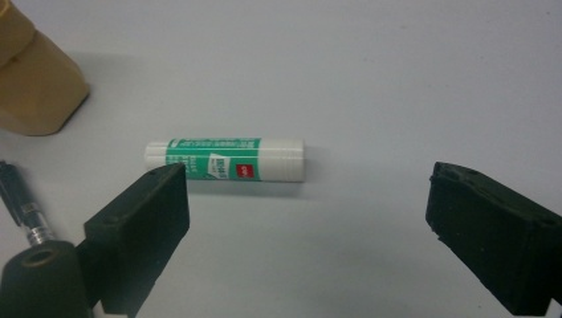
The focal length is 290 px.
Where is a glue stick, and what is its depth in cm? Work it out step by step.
Location: (227, 159)
Edge pixels: (144, 156), (303, 161)
Size in pixels = sqrt((303 - 144)^2 + (161 - 156)^2) = 159 px
Actual size ≈ 9.4 cm
Depth = focal length * actual size / size in pixels = 290 * 9.4 / 159 = 17.1 cm
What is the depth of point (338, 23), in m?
0.249
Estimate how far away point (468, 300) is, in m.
0.135
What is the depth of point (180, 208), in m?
0.090
